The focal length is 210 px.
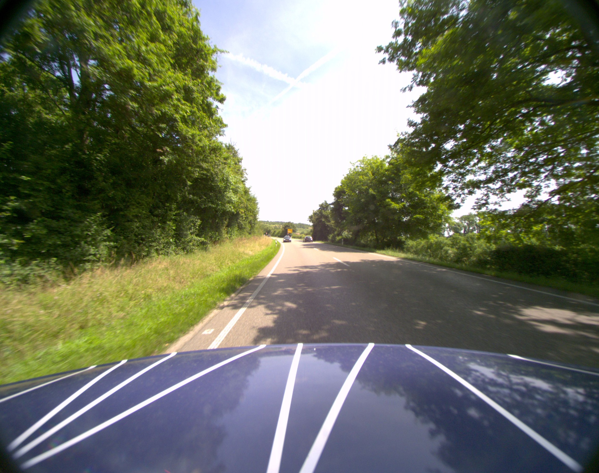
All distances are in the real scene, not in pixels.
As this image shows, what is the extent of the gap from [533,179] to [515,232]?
2.62m

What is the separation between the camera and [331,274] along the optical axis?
29.6 ft

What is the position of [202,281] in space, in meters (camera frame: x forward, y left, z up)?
(8.49, 3.98, -1.73)

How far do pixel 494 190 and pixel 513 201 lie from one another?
1.21 metres

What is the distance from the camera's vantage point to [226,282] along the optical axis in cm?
713

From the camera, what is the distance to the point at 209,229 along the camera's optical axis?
636 inches

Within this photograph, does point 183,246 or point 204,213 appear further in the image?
point 204,213

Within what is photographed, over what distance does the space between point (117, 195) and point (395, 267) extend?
39.8 ft

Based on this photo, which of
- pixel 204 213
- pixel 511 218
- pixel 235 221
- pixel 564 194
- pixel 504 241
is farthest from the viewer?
pixel 235 221

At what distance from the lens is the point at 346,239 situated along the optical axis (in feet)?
121

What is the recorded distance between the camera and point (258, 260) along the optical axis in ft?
44.1

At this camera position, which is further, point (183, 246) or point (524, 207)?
point (183, 246)

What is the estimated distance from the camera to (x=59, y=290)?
5329 millimetres

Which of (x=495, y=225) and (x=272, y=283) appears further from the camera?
(x=495, y=225)

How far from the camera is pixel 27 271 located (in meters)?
5.10

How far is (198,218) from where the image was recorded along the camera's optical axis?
13783mm

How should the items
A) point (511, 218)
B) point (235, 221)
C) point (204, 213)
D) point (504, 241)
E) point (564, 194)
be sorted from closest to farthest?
1. point (564, 194)
2. point (511, 218)
3. point (504, 241)
4. point (204, 213)
5. point (235, 221)

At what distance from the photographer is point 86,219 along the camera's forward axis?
6.76 m

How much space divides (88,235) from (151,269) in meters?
2.05

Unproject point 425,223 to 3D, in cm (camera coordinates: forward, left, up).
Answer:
(1799, -1069, 134)

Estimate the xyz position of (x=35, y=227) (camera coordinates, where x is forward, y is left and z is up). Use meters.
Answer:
(5.81, 7.34, 0.31)

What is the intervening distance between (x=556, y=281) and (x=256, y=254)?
1720cm

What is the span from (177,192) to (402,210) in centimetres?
1753
